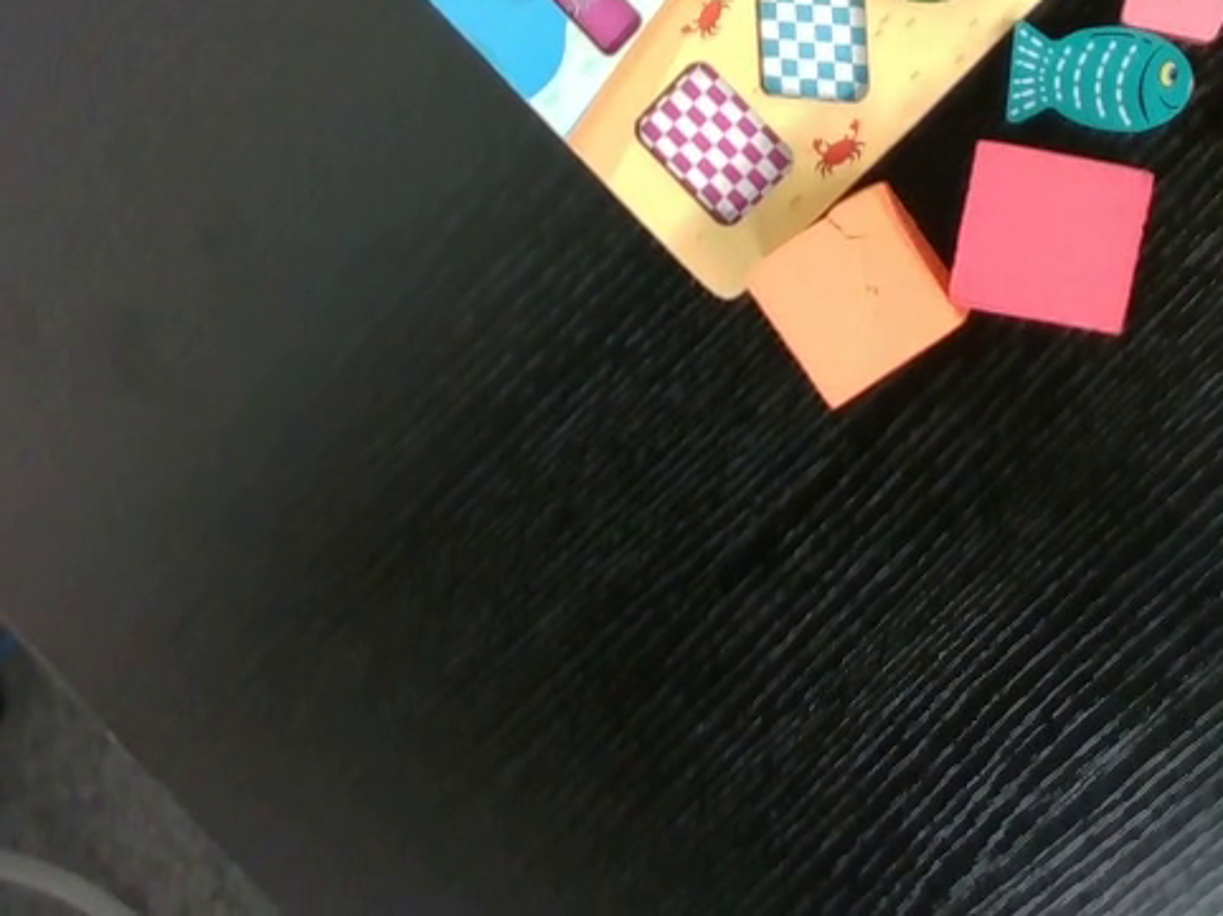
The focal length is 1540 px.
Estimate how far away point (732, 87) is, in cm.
35.3
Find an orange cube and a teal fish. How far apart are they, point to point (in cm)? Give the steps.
Orange cube: at (853, 293), depth ≈ 32.7 cm
Teal fish: at (1120, 79), depth ≈ 33.6 cm
Difference across the image ≈ 7.4 cm
Depth difference = 33.6 - 32.7 = 0.9 cm
Straight-line distance = √(difference across the image² + depth difference²) = √(7.4² + 0.9²) = 7.5 cm
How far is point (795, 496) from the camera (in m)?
0.354
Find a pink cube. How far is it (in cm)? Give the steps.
Pixel: (1051, 237)
Edge pixels: (965, 221), (1136, 255)
Size in the image = √((1136 - 965)² + (255 - 221)²) = 174 px
Real size ≈ 3.6 cm
Distance from the camera = focal length × real size / size in the image = 1540 × 3.6 / 174 = 31.9 cm
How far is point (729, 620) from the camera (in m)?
0.358
